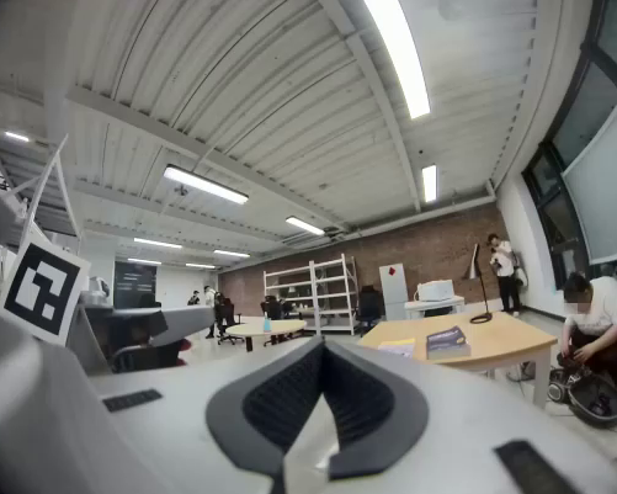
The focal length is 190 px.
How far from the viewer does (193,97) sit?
4.302 feet

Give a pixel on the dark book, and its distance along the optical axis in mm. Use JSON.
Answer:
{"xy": [448, 339], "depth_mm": 655}

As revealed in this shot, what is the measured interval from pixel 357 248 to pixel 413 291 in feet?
5.969

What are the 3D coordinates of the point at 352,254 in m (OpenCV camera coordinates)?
(1.215, 0.206, 4.975)

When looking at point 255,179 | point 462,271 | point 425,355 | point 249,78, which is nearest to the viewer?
point 425,355

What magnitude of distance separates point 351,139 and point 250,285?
5249mm

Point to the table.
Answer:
(490, 345)

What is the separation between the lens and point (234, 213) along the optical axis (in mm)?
3790

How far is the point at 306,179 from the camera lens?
2834mm

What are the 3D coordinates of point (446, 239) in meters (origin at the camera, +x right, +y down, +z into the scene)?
(3.150, -0.164, 3.592)

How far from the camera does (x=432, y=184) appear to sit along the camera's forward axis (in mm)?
2427

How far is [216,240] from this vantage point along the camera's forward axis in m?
5.244

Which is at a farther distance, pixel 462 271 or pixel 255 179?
pixel 462 271

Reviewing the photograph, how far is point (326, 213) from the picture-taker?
4045 millimetres

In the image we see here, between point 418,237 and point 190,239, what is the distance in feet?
20.055

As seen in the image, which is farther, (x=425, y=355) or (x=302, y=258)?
(x=302, y=258)

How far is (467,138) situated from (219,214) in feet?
15.093

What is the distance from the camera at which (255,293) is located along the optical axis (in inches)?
226.78

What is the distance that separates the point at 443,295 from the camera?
208.2cm
